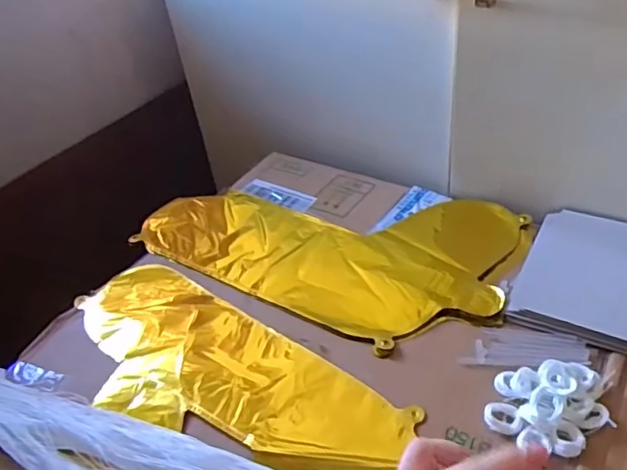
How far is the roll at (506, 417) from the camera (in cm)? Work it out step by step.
Opposite edges: (484, 421), (523, 421)
Real size ≈ 3.0 cm
Size in pixels = 523 - 484 = 39 px
Focal length ≈ 580 px
Distance = focal length * real size / size in pixels = 580 * 3.0 / 39 = 44.6 cm
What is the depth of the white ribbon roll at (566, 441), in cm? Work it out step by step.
Opposite edges: (567, 421), (567, 457)
Real size ≈ 2.7 cm
Size in pixels = 457 - 421 = 36 px
Distance = focal length * real size / size in pixels = 580 * 2.7 / 36 = 43.5 cm
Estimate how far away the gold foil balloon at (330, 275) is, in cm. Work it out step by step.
Opposite edges: (128, 242), (526, 254)
Real size ≈ 44.3 cm
Size in pixels = sqrt((526 - 128)^2 + (254 - 242)^2) = 398 px
Distance = focal length * real size / size in pixels = 580 * 44.3 / 398 = 64.6 cm
